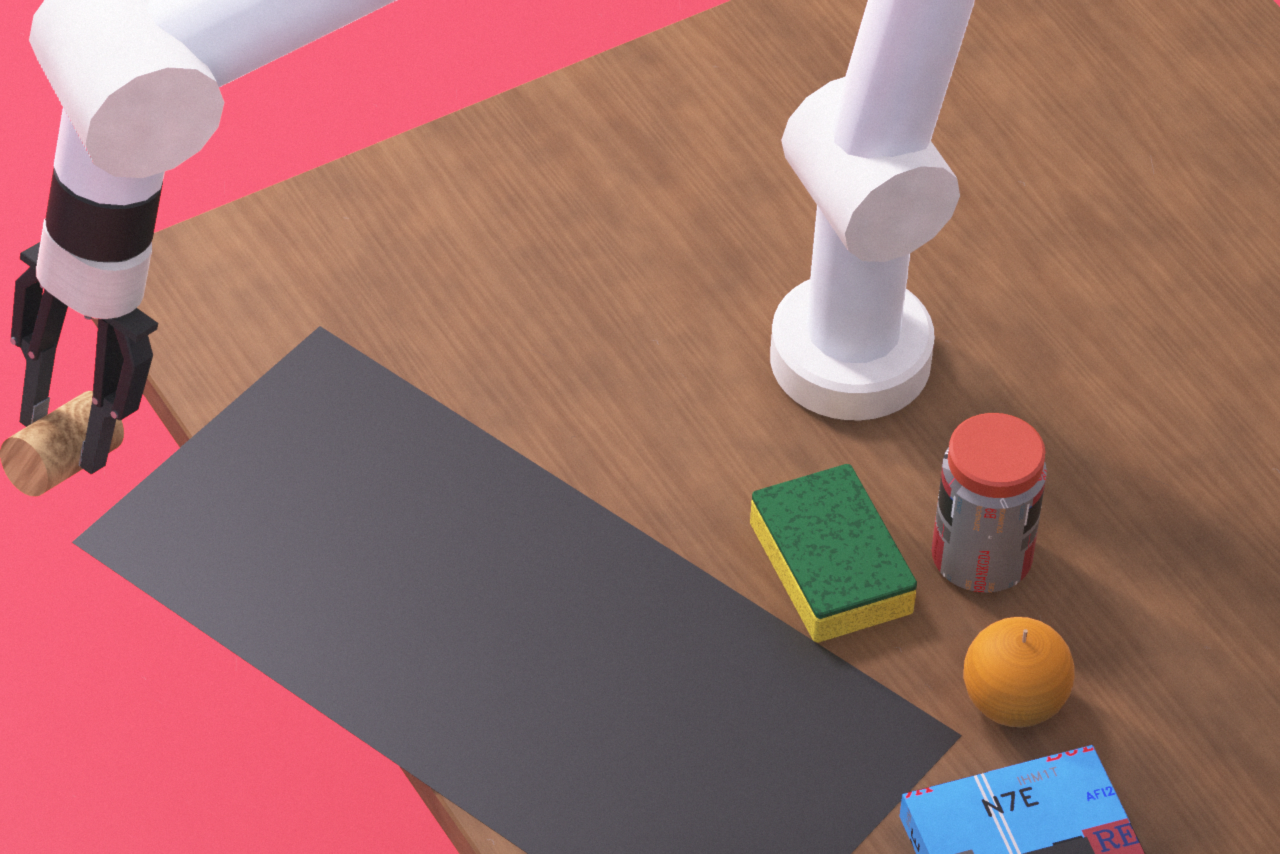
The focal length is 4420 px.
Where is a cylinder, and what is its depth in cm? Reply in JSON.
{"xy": [51, 447], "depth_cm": 257.6}
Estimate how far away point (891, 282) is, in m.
2.804
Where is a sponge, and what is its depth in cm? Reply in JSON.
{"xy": [833, 552], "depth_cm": 275.8}
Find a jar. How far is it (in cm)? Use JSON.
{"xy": [989, 503], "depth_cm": 271.0}
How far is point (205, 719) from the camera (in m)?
3.541
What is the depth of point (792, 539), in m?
2.764
